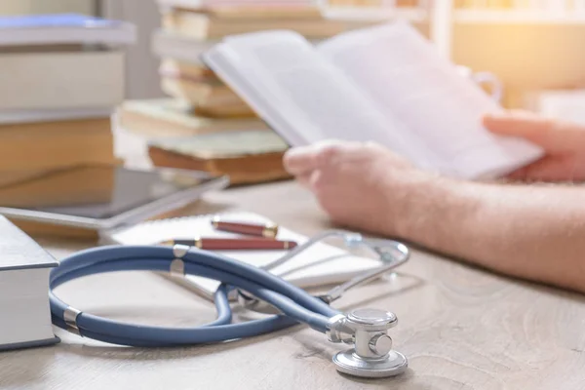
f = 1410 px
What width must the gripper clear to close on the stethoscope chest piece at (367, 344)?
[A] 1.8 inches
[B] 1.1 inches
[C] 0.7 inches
[A] 1.8 inches
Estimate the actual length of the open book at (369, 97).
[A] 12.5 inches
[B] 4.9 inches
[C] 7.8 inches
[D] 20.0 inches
[A] 12.5 inches
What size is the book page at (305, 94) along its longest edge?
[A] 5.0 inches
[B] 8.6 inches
[B] 8.6 inches
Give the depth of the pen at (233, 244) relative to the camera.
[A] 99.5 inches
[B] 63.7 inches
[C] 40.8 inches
[C] 40.8 inches
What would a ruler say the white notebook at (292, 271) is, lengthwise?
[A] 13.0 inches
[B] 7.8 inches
[B] 7.8 inches
